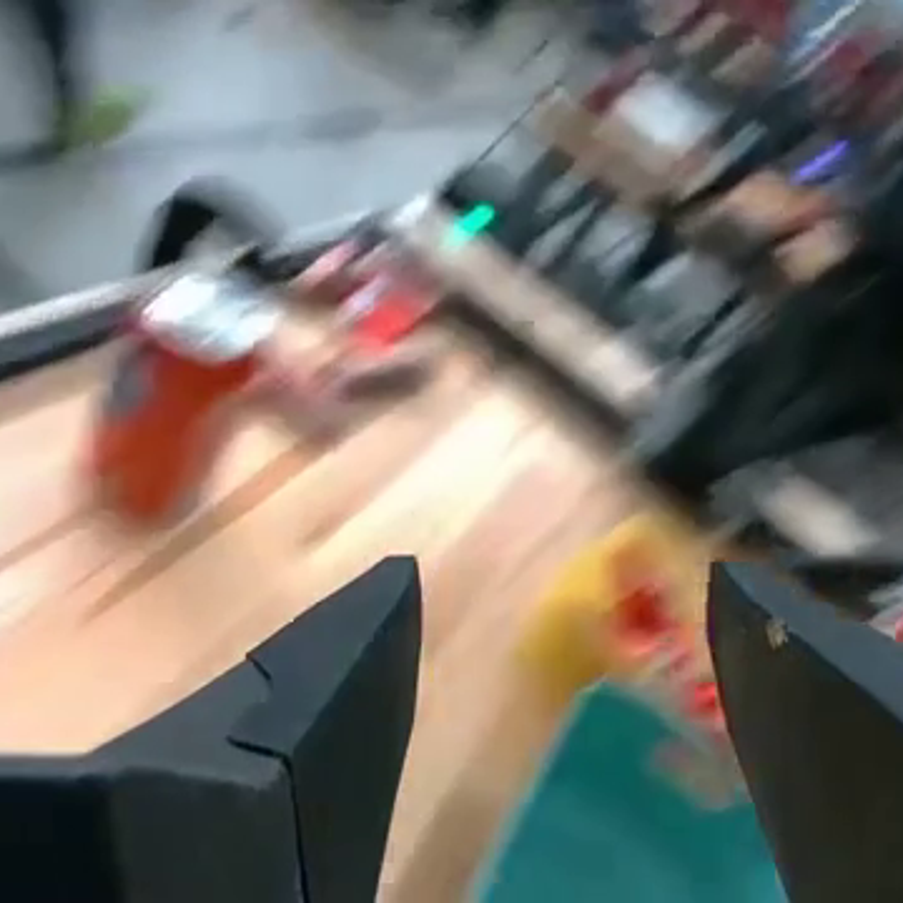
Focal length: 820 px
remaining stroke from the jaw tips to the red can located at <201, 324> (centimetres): 26
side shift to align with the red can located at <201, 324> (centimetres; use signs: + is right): -14
